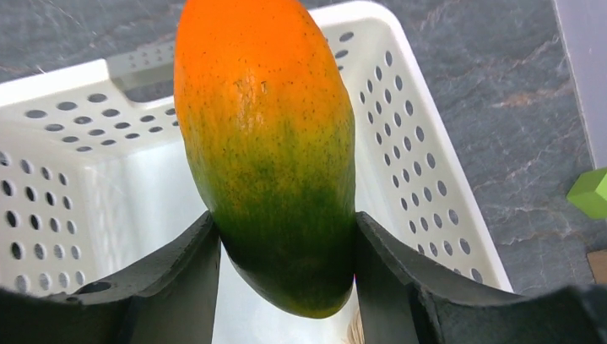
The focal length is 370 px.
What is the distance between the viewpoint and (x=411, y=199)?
0.708 ft

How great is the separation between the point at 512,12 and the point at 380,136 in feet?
0.566

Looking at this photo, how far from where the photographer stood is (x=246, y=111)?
93mm

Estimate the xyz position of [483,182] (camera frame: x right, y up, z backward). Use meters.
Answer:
(0.128, -0.008, -0.262)

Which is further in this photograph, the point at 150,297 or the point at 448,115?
the point at 448,115

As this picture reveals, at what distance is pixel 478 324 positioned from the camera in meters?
0.049

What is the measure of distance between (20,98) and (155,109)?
6.1cm

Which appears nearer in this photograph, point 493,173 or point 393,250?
point 393,250

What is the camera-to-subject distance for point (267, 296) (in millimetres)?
130

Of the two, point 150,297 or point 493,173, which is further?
point 493,173

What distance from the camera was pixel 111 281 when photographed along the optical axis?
76 millimetres

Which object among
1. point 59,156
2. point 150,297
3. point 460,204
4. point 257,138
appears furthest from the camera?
point 59,156

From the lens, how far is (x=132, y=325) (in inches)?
2.36

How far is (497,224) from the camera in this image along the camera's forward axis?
256mm

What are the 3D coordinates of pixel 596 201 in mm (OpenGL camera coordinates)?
(196, -20, -248)

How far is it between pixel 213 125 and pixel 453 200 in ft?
0.422

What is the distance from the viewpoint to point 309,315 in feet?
0.447

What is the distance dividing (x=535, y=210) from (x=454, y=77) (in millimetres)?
113

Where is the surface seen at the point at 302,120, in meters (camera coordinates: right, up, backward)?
(0.000, 0.014, -0.097)

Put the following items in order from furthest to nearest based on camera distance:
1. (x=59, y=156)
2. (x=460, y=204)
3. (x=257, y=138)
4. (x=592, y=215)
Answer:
(x=592, y=215), (x=59, y=156), (x=460, y=204), (x=257, y=138)

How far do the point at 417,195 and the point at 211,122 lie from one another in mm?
145

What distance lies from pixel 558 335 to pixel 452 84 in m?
0.267

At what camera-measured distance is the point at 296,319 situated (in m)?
0.225
